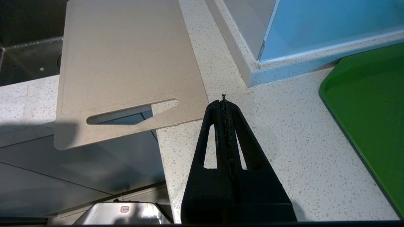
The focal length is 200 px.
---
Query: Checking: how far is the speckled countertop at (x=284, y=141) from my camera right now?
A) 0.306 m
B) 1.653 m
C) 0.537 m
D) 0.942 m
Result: A) 0.306 m
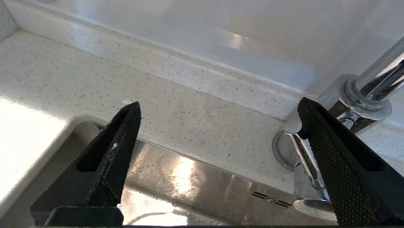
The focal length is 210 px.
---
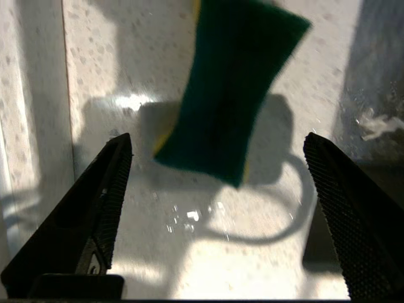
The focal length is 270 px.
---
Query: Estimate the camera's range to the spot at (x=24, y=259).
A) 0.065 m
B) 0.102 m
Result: A) 0.065 m
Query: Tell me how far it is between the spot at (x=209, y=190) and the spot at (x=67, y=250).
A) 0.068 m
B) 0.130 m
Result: B) 0.130 m
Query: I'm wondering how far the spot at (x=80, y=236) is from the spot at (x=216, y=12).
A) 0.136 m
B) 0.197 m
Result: A) 0.136 m
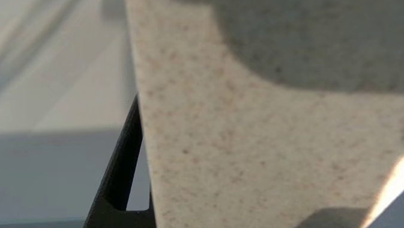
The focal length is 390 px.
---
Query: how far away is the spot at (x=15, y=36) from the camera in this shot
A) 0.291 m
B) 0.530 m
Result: A) 0.291 m
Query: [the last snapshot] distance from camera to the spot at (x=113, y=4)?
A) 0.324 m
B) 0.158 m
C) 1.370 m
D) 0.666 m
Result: A) 0.324 m
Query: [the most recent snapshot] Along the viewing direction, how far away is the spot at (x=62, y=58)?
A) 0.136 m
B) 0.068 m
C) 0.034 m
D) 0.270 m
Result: D) 0.270 m
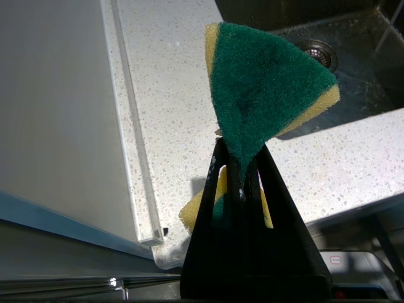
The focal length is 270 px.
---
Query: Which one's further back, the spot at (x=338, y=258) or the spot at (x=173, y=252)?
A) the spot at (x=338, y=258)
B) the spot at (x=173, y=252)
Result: A) the spot at (x=338, y=258)
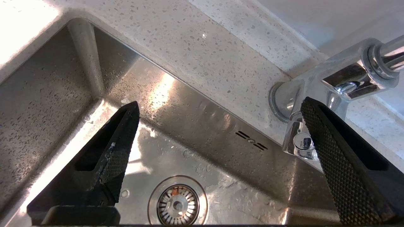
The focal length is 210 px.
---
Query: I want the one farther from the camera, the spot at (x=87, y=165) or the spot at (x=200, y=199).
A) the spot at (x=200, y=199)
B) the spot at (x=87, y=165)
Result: A) the spot at (x=200, y=199)
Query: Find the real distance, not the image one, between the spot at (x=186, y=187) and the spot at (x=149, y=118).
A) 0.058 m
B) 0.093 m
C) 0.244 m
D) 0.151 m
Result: D) 0.151 m
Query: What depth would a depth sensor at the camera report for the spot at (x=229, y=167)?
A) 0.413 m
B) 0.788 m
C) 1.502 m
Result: A) 0.413 m
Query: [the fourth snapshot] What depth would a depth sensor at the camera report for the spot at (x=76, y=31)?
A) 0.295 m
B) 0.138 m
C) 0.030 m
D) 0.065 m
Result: A) 0.295 m
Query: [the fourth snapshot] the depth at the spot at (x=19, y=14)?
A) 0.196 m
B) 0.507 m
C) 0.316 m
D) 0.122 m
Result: C) 0.316 m
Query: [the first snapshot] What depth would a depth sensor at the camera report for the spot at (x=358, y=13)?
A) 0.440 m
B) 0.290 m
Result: B) 0.290 m
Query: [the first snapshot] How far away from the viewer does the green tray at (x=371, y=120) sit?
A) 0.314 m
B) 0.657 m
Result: A) 0.314 m
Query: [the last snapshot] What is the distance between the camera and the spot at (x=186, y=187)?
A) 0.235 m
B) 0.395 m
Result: B) 0.395 m
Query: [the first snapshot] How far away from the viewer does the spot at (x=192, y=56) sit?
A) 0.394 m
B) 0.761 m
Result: A) 0.394 m
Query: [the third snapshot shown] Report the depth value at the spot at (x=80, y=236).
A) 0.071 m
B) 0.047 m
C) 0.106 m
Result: A) 0.071 m
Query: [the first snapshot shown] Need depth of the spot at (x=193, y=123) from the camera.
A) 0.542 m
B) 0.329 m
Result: B) 0.329 m
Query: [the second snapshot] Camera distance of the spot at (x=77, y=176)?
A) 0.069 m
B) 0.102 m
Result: A) 0.069 m
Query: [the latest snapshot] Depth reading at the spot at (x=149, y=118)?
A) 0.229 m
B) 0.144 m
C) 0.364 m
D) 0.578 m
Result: C) 0.364 m
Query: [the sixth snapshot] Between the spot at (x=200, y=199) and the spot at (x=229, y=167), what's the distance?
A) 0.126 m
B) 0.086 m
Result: B) 0.086 m
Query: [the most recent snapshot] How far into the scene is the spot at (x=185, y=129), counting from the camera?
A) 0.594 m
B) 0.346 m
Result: B) 0.346 m
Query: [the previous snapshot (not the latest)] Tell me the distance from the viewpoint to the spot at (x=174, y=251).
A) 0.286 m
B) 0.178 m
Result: A) 0.286 m
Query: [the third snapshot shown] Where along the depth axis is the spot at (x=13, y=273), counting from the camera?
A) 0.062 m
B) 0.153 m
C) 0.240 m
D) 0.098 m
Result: A) 0.062 m
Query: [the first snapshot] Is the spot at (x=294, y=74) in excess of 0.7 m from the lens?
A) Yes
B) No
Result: B) No
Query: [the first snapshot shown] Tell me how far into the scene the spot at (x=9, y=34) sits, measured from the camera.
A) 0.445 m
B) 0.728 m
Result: B) 0.728 m
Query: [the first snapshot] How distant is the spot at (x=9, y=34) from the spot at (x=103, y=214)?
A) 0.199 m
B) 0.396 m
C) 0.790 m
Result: C) 0.790 m
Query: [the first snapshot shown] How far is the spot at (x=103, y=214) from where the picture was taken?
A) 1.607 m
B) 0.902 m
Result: B) 0.902 m
